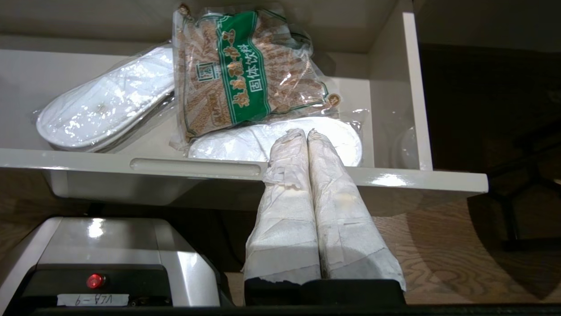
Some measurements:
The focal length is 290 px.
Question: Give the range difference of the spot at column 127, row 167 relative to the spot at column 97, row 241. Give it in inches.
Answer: -12.5

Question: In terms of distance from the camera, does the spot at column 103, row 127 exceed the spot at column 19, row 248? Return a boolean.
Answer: False

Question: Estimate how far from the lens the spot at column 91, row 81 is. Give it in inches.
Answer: 18.6

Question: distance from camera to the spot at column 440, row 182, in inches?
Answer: 10.3

